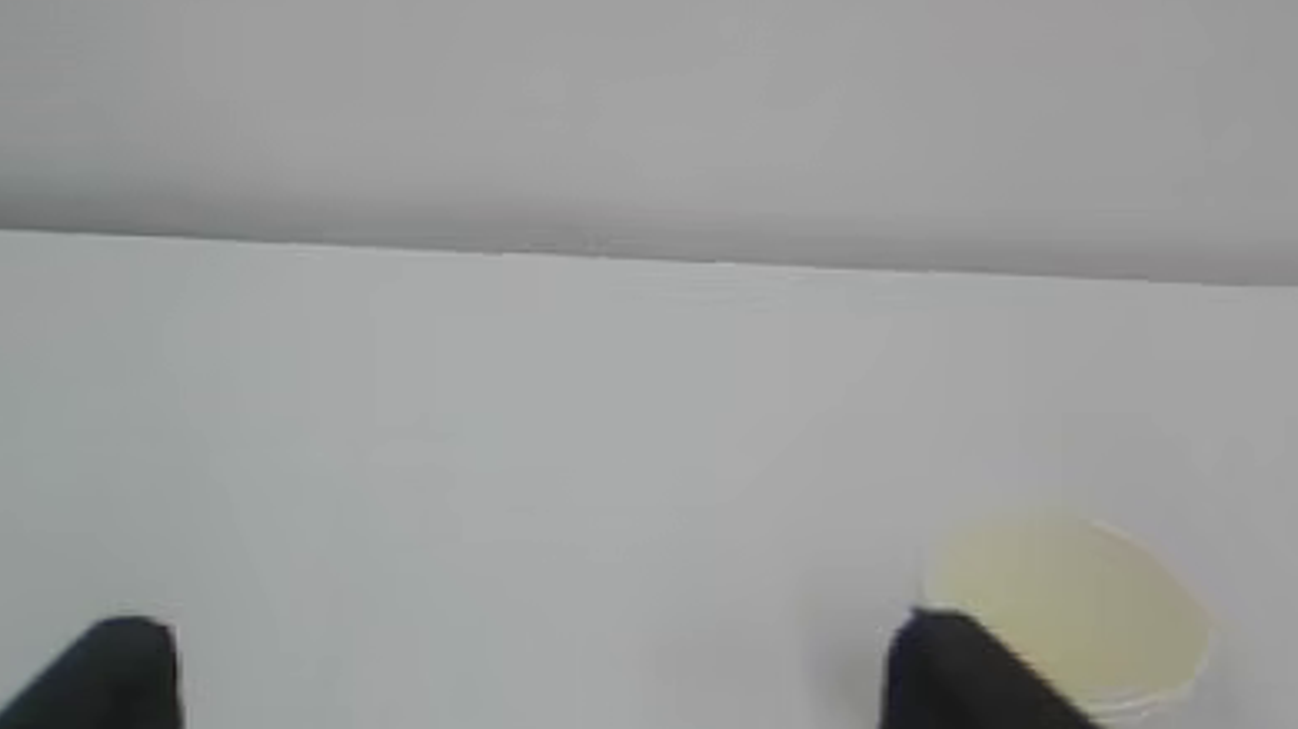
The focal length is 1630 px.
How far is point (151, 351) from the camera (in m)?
0.64
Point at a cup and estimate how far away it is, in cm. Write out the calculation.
Position in the image: (1066, 614)
Endpoints: (960, 527), (1193, 681)
Span in pixels = √((1193 − 960)² + (681 − 527)²) = 279 px
True span ≈ 7.4 cm
Distance from the camera = focal length × true span / span in pixels = 1630 × 7.4 / 279 = 43.2 cm
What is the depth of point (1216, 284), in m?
0.74
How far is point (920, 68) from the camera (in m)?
0.67
